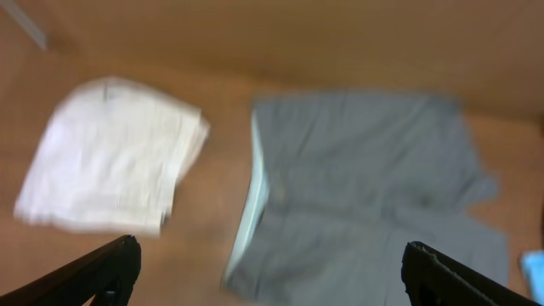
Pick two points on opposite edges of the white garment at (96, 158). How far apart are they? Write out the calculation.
True size ≈ 25.5 cm
Endpoints: (43, 136), (173, 191)
Size in pixels = √((173 − 43)² + (191 − 136)²) = 141 px
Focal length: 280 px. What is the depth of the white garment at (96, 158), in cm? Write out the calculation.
Depth = focal length × true size / size in pixels = 280 × 25.5 / 141 = 50.6 cm
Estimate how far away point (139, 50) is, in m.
0.614
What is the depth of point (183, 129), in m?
0.531
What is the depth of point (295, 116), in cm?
62.6
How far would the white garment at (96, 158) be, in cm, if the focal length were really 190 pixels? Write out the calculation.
Depth = focal length × true size / size in pixels = 190 × 25.5 / 141 = 34.4 cm
